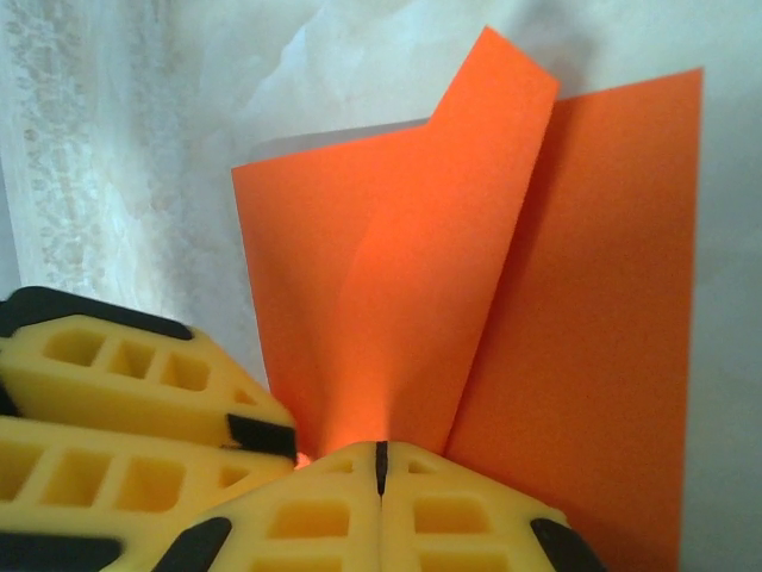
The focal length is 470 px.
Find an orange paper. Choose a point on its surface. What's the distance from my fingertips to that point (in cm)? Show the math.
Where the fingertips would meet: at (384, 468), depth ~ 9.3 cm
Orange paper: at (573, 411), depth ~ 6.5 cm
Forward = object depth - fingertip depth = 6.5 - 9.3 = -2.8 cm
Right of the fingertips ~ 2.6 cm
Down from the fingertips ~ -1.9 cm
Straight-line distance = sqrt(forward**2 + right**2 + down**2) = sqrt((-2.8)**2 + 2.6**2 + (-1.9)**2) = 4.3 cm
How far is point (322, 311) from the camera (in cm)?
10.4
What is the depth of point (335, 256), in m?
0.098
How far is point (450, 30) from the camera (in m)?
0.071
